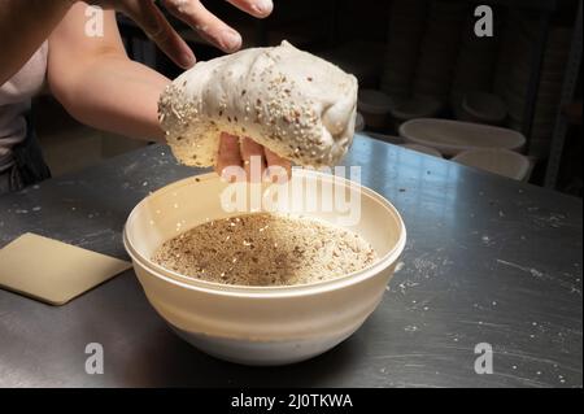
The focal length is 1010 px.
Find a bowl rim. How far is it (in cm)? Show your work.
Position in the image: (271, 288)
Edges: (134, 260), (404, 247)
Size in the image = √((404 - 134)² + (260 - 247)²) = 270 px
Physical size ≈ 30.5 cm
Distance = focal length · physical size / size in the image = 1010 · 30.5 / 270 = 114.1 cm
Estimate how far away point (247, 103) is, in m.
1.170
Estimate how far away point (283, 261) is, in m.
1.281
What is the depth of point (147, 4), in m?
1.233
